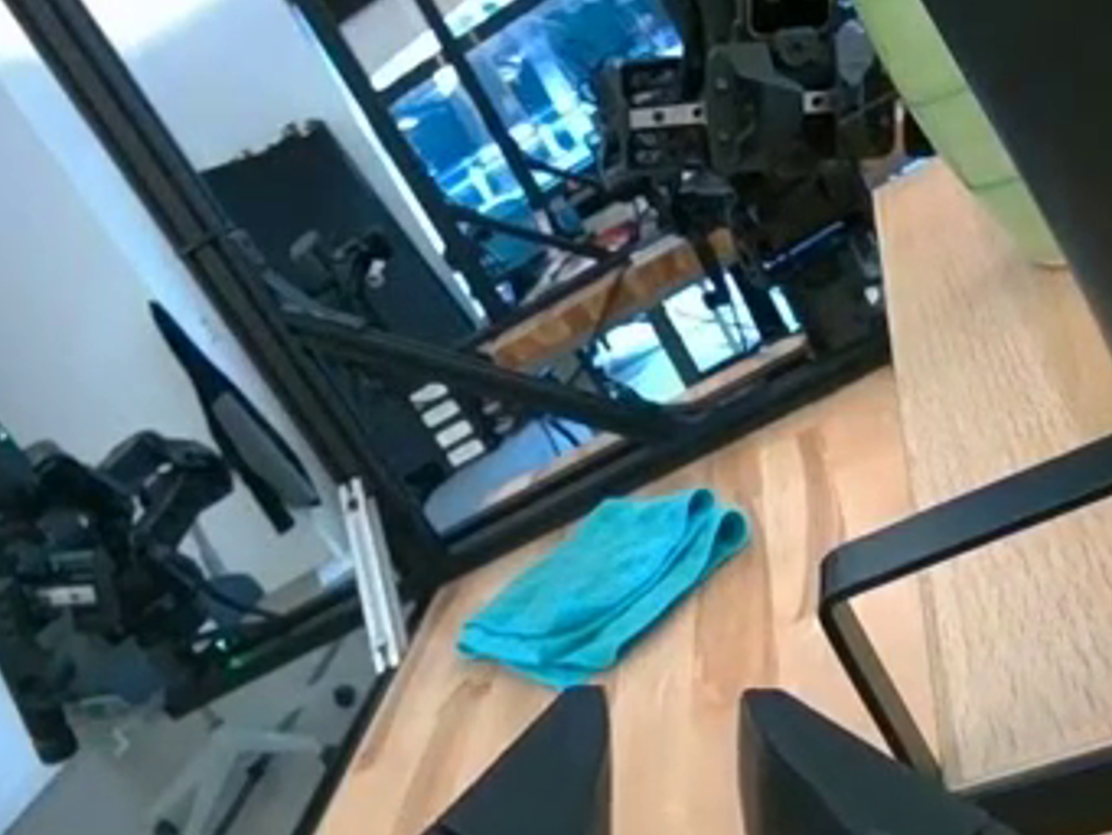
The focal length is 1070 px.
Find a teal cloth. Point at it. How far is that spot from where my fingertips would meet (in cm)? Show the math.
Where the fingertips would meet: pixel (702, 737), depth ≈ 10.9 cm
Teal cloth: pixel (562, 621), depth ≈ 60.0 cm
Ahead = object depth − fingertip depth = 60.0 − 10.9 = 49.1 cm
Right of the fingertips ≈ -3.1 cm
Down from the fingertips ≈ 1.8 cm
Total distance = √(ahead² + right² + down²) = √(49.1² + (-3.1)² + 1.8²) = 49.2 cm
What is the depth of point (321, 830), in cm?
57.6
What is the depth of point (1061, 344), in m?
0.225
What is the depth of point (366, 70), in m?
4.501
